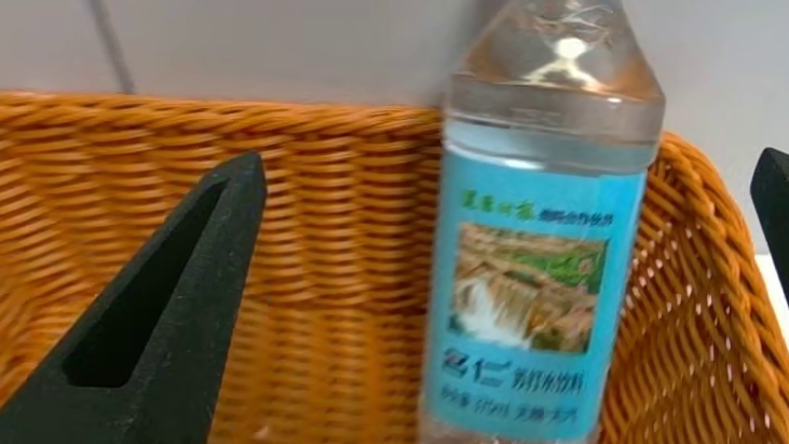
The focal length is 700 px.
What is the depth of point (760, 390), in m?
0.194
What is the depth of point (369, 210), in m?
0.269
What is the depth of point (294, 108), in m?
0.250
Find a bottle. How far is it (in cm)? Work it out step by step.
Position in the image: (553, 103)
Opposite edges: (443, 175), (638, 208)
Size in the image = √((638 - 443)² + (208 - 175)²) = 198 px
Real size ≈ 5.3 cm
Depth = focal length · real size / size in the image = 700 · 5.3 / 198 = 18.7 cm
